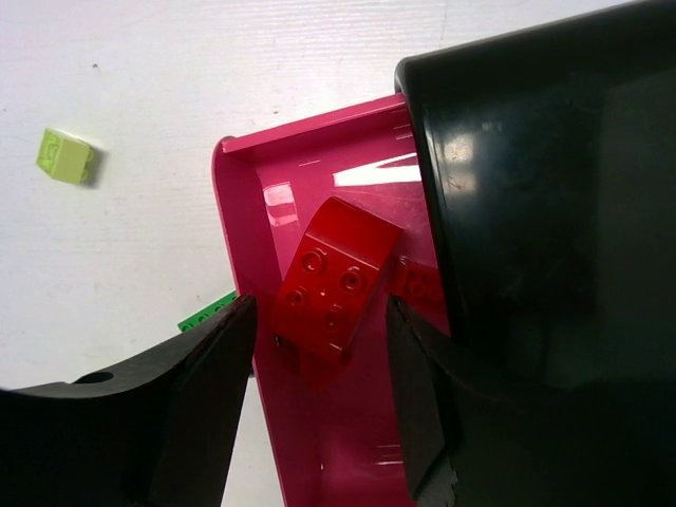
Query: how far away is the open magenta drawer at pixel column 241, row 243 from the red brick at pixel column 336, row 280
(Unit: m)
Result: 0.042
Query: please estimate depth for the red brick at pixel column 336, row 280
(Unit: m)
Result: 0.150
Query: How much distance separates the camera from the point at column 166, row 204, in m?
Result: 0.332
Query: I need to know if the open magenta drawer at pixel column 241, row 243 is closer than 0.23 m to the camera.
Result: yes
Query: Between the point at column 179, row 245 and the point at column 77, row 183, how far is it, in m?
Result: 0.090
